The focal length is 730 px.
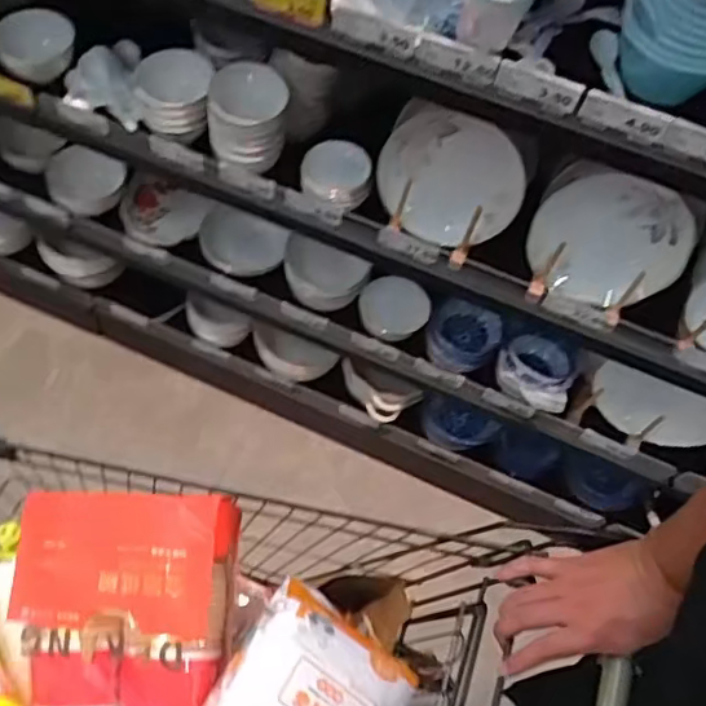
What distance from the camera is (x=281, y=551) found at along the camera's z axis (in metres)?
0.944

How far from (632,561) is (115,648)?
514 millimetres

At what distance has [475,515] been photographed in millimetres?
1637

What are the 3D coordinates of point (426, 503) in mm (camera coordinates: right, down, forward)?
(161, 338, 1629)

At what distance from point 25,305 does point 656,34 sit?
1.463m

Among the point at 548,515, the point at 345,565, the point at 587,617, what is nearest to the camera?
the point at 587,617

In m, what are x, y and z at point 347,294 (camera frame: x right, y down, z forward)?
(-0.014, -0.102, 1.351)

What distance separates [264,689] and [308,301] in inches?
32.77

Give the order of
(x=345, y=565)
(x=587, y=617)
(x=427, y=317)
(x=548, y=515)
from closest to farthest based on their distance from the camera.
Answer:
(x=587, y=617) → (x=345, y=565) → (x=427, y=317) → (x=548, y=515)

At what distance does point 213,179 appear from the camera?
1.173 meters

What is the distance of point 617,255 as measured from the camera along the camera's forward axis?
43.18 inches

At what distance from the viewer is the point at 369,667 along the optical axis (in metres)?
0.713

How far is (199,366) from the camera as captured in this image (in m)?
1.653

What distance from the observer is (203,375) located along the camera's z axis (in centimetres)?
166.6

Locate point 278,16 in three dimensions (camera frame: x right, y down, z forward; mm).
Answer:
(-94, -402, 937)

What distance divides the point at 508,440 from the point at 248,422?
560 mm

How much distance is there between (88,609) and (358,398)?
36.46 inches

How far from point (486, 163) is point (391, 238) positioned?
16.9 cm

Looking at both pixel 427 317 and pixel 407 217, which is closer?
pixel 407 217

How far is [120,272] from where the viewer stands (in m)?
1.575

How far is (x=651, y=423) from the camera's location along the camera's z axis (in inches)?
51.89

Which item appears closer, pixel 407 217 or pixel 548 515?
pixel 407 217

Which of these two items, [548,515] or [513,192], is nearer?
[513,192]
